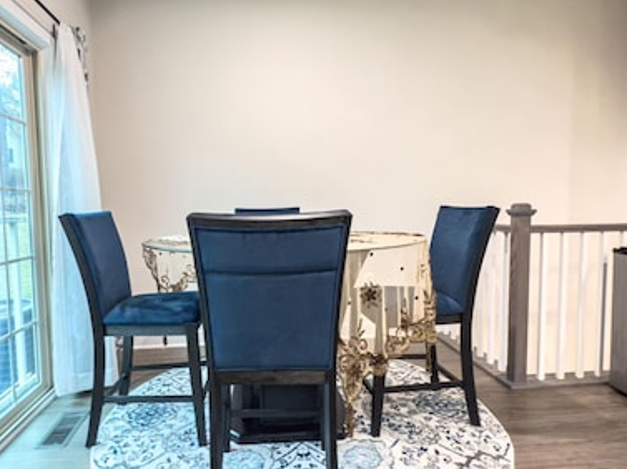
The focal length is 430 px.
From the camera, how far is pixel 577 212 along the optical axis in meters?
3.75

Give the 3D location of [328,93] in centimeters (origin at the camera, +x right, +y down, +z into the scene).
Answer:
(10, -108, 335)

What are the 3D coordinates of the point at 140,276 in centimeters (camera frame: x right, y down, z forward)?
(-135, 32, 325)

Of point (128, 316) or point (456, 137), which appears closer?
point (128, 316)

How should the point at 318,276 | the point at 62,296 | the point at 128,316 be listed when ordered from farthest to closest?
the point at 62,296, the point at 128,316, the point at 318,276

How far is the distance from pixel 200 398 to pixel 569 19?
3.89 m

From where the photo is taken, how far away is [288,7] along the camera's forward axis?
10.6 feet

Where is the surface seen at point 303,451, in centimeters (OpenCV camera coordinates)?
(-5, 94, 189)

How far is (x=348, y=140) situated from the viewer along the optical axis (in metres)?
3.40

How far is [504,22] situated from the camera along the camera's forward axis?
138 inches

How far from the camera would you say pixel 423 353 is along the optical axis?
9.94 feet

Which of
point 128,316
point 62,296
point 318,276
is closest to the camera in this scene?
point 318,276

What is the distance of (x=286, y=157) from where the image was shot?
3334mm

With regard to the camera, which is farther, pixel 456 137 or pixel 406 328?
pixel 456 137

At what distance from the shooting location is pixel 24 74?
225 centimetres

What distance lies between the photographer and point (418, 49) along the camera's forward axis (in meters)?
3.43

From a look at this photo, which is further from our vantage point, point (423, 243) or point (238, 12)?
point (238, 12)

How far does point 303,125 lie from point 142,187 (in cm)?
131

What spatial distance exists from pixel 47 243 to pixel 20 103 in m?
0.78

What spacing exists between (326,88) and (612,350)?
2508 millimetres

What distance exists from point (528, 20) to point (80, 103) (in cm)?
335

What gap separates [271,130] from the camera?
130 inches

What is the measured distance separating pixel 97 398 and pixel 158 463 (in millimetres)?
401
